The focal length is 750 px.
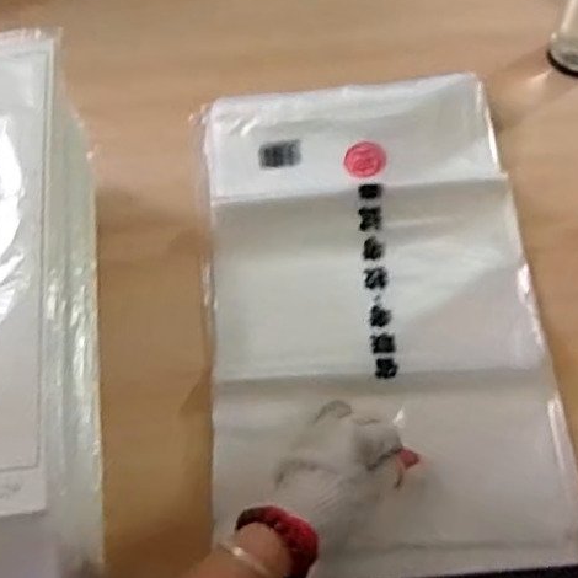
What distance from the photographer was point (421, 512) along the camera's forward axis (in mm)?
604

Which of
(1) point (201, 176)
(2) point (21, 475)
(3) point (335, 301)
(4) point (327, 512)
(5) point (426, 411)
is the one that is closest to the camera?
(2) point (21, 475)

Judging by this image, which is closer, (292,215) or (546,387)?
(546,387)

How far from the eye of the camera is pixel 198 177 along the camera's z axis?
77.2cm

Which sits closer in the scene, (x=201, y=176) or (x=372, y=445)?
(x=372, y=445)

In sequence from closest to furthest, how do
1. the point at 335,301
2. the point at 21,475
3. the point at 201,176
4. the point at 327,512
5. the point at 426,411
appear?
1. the point at 21,475
2. the point at 327,512
3. the point at 426,411
4. the point at 335,301
5. the point at 201,176

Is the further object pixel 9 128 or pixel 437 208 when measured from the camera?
pixel 437 208

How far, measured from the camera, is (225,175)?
761mm

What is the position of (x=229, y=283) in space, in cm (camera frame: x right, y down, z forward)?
(-5.6, -0.5, 70.8)

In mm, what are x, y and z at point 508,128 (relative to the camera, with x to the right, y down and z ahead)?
(234, -171, 791)

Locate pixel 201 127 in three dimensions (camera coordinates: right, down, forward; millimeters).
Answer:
(-92, -170, 793)

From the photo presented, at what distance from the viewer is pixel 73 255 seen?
2.017 feet

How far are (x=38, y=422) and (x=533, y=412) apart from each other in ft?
1.292

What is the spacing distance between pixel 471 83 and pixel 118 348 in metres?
0.447

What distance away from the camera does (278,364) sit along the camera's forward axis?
67.5 centimetres

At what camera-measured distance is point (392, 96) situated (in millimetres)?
788

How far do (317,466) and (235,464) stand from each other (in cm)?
10.0

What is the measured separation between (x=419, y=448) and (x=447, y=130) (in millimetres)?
331

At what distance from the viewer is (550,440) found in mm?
621

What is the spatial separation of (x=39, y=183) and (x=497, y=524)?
1.436ft

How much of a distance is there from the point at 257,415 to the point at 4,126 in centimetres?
30.0

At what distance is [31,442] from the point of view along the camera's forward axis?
0.461 m

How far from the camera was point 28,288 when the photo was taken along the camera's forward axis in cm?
50.6
